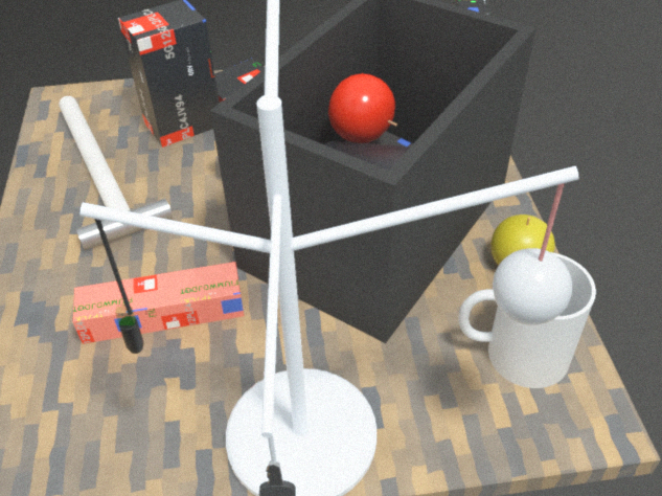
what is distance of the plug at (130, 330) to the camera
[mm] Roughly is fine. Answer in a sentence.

Looking through the camera, the plug at (130, 330) is about 559 mm away.

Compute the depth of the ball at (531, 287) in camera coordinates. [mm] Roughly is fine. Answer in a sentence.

In camera coordinates, the ball at (531, 287) has a depth of 510 mm.

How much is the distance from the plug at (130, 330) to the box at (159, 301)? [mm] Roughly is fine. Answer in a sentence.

The segment joining the plug at (130, 330) and the box at (159, 301) has a length of 201 mm.

